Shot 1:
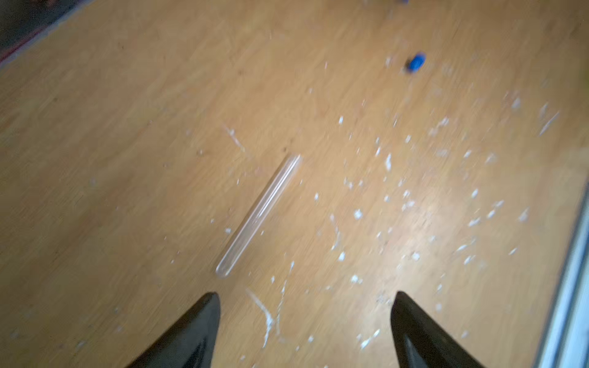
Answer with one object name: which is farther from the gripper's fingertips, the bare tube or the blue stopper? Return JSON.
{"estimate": "blue stopper"}
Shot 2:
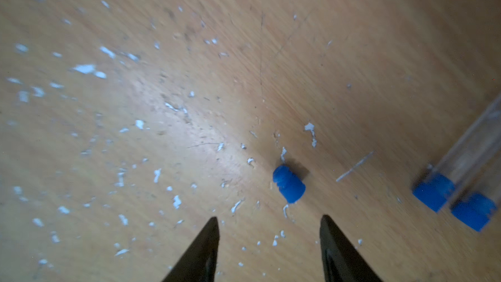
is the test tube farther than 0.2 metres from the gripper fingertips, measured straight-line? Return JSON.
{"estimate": false}
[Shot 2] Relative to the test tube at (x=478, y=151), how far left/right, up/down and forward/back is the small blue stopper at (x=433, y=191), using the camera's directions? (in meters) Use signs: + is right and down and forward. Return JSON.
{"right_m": -0.027, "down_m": 0.025, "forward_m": 0.002}
